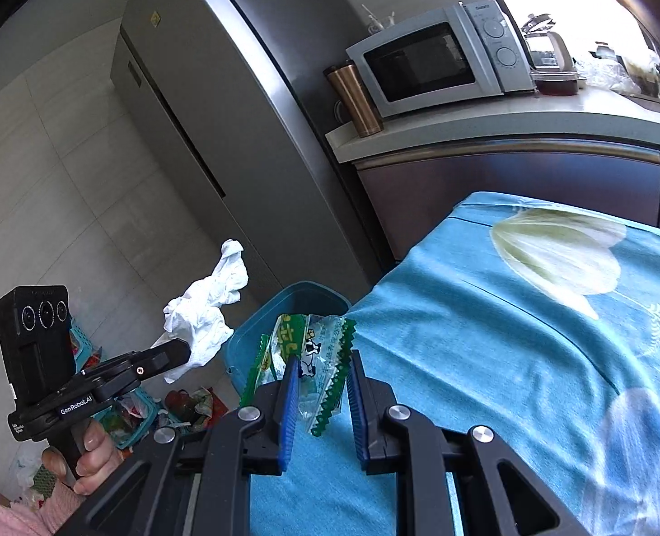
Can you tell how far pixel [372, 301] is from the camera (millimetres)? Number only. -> 265
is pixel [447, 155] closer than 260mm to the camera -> No.
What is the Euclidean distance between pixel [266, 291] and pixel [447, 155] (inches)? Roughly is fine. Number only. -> 41
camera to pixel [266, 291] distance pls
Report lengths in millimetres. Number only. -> 1311
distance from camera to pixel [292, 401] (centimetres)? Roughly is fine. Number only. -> 9
